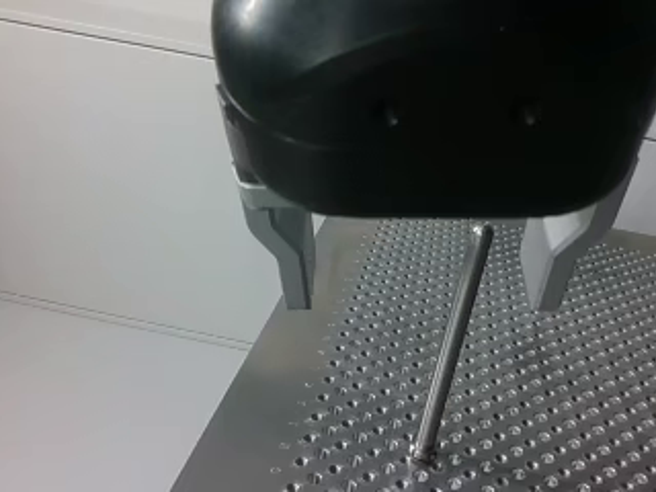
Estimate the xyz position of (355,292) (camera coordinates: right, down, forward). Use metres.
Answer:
(0.024, 0.041, 0.548)

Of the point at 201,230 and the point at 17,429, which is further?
the point at 201,230

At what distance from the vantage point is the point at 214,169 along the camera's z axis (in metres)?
1.352

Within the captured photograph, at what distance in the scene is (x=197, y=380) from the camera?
1458mm

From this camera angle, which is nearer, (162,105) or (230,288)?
(162,105)

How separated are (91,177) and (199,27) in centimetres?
40.7

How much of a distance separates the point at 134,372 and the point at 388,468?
1193 millimetres

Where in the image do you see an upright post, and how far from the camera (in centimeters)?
[452,347], 34.0 centimeters

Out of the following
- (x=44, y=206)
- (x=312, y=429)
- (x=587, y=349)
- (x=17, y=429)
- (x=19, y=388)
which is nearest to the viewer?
(x=312, y=429)

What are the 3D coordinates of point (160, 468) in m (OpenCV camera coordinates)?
(-0.317, 0.425, 1.208)

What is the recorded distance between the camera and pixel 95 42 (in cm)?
129.0

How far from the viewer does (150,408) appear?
135.4 centimetres

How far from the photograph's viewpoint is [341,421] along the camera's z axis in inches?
15.64

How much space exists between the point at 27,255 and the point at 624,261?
1.368 meters

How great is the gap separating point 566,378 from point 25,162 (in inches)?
52.41

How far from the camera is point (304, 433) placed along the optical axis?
385 mm

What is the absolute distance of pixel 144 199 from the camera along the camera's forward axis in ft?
4.673

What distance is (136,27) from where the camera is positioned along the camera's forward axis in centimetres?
132.7
